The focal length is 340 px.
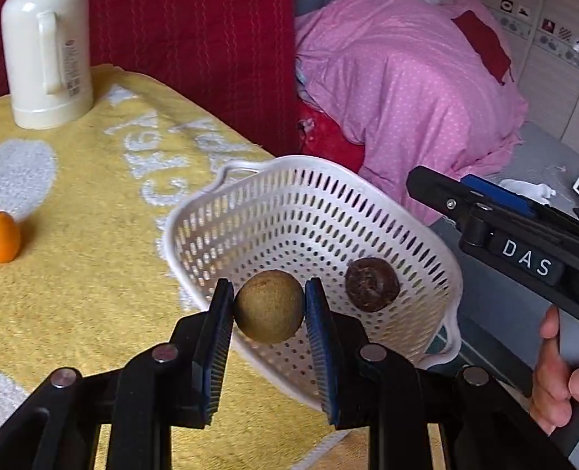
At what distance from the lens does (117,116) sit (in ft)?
1.29

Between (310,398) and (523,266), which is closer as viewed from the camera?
(523,266)

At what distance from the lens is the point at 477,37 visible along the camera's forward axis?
1375 millimetres

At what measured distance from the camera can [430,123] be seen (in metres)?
0.96

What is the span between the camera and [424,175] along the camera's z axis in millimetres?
174

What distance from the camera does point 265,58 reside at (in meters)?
1.08

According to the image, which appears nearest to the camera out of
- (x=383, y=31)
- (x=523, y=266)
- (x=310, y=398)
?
(x=523, y=266)

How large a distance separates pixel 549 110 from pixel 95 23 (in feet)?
12.16

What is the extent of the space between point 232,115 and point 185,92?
0.647ft

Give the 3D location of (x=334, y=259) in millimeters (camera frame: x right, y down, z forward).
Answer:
(38, 21, 286)

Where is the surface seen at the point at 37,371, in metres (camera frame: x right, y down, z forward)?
(-0.164, 0.097, 0.169)

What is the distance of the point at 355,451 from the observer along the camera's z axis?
0.583 feet

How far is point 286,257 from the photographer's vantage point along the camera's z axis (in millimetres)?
284

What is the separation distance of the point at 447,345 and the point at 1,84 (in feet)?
3.37

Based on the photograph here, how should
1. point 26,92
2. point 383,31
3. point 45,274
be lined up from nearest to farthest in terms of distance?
point 45,274 < point 26,92 < point 383,31

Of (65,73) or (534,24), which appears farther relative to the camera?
(534,24)

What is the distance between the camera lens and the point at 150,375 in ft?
0.23

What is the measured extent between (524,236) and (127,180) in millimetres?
330

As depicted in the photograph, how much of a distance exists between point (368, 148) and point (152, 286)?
962mm

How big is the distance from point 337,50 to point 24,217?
129.2 centimetres

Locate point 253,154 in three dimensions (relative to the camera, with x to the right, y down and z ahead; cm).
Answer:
(-4.3, -9.6, 39.7)

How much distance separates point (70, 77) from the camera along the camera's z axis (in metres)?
0.34

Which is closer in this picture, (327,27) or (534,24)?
(327,27)
